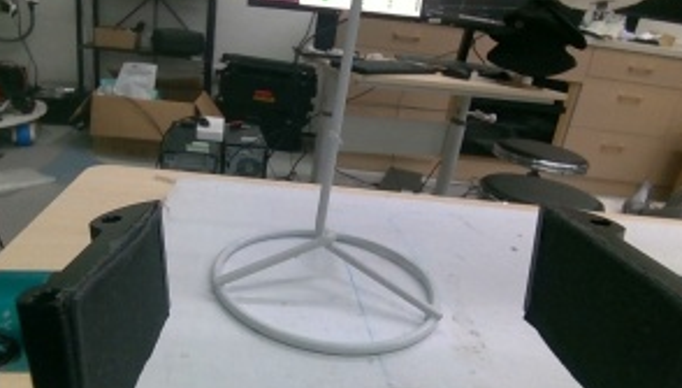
From the lens, the point at (604, 75) is about 10ft away.
The point at (409, 277) appears at a camera distance of 1ft.
From the lens, the point at (19, 154) is about 8ft away.
